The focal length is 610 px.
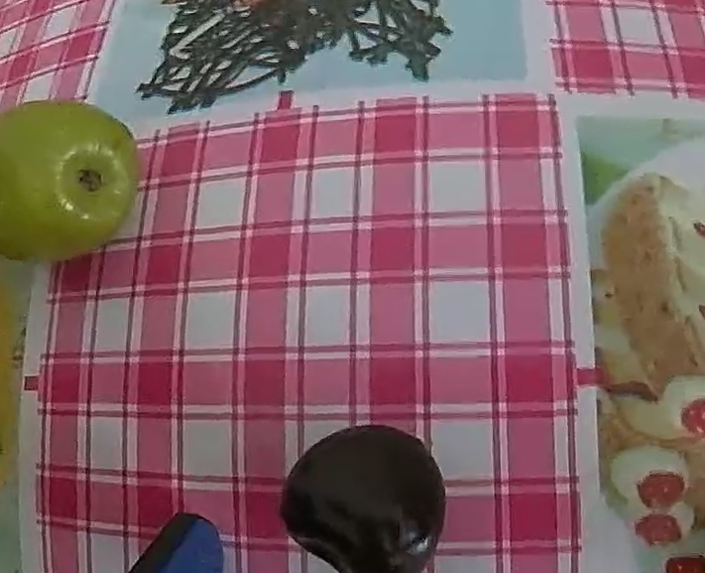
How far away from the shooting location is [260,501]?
114 millimetres

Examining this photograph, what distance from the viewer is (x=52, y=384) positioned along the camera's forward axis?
5.19 inches

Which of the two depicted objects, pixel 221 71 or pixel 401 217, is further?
pixel 221 71

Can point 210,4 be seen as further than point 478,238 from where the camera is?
Yes

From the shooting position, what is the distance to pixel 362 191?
12.6 centimetres

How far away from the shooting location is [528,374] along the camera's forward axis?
4.32 inches

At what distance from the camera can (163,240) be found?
13.4cm

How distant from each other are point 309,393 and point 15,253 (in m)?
0.074

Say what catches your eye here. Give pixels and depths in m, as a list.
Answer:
- dark plum (363, 506): 0.090 m
- tabletop (318, 258): 0.125 m

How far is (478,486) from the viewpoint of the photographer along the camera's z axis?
0.349 ft

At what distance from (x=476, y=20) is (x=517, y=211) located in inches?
2.01

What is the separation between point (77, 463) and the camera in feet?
0.410

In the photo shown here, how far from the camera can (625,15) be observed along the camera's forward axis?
0.127 meters

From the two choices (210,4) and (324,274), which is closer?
(324,274)

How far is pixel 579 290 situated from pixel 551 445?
0.030 meters

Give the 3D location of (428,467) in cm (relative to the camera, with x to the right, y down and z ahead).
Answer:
(1.2, 2.9, 9.6)

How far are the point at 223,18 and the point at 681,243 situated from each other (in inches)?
4.97

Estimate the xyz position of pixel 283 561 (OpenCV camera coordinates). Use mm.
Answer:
(-15, 53, 110)
